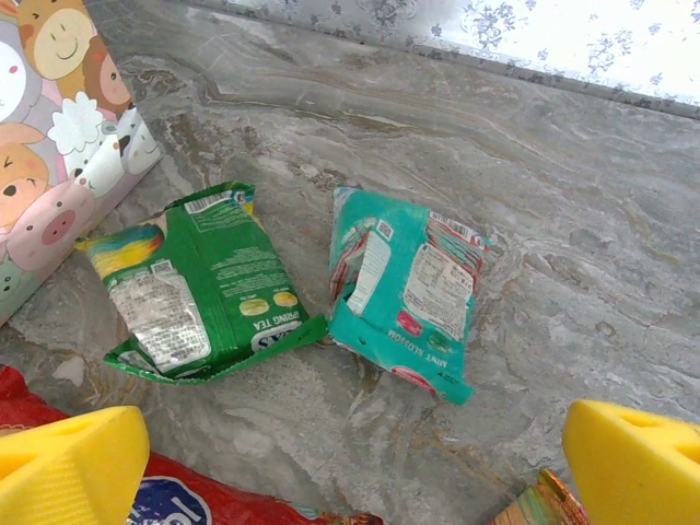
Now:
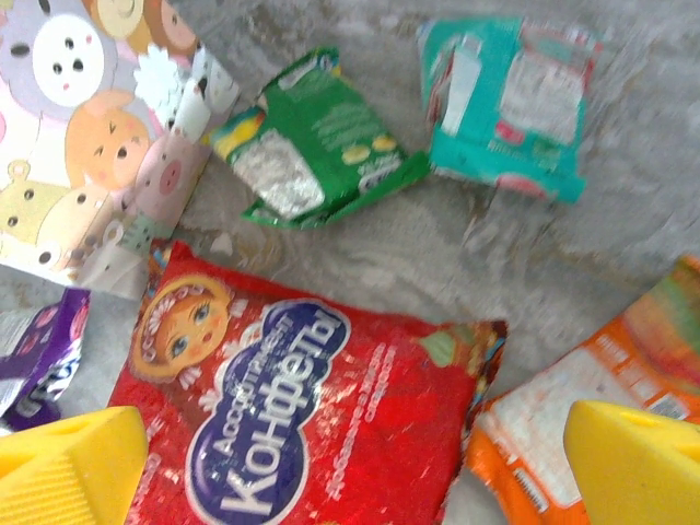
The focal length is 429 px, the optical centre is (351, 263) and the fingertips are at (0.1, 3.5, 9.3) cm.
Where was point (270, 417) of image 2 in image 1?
out of view
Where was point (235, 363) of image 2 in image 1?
out of view
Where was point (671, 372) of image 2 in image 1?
out of view
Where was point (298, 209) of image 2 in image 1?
[177, 359]
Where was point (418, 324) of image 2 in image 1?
[290, 518]
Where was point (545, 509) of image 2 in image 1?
out of view
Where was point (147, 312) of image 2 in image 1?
out of view
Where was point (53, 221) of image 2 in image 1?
out of view
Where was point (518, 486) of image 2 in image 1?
out of view
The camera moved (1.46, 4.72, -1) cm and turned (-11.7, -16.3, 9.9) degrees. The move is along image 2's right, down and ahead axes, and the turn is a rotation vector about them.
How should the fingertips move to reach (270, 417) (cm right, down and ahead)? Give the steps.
Match in image 1: out of view, so can't triangulate
Depth ≈ 21.2 cm
Right of the camera = (x − centre x) × depth ÷ focal length = (270 − 351) × 21.2 ÷ 429 = -4.0 cm
Down from the camera = (y − centre y) × depth ÷ focal length = (417 − 263) × 21.2 ÷ 429 = 7.6 cm
From the fingertips = (right, down, depth) − fingertips = (-4.0, 7.6, 21.2) − (0.1, 3.5, 9.3) = (-4.1, 4.1, 11.9) cm
Between the fingers? no
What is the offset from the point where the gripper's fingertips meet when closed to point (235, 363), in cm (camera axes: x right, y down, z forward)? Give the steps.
Match in image 1: out of view, so can't triangulate
Depth ≈ 22.8 cm
Right of the camera = (x − centre x) × depth ÷ focal length = (235 − 351) × 22.8 ÷ 429 = -6.2 cm
Down from the camera = (y − centre y) × depth ÷ focal length = (363 − 263) × 22.8 ÷ 429 = 5.3 cm
From the fingertips = (right, down, depth) − fingertips = (-6.2, 5.3, 22.8) − (0.1, 3.5, 9.3) = (-6.3, 1.8, 13.5) cm
Between the fingers? no
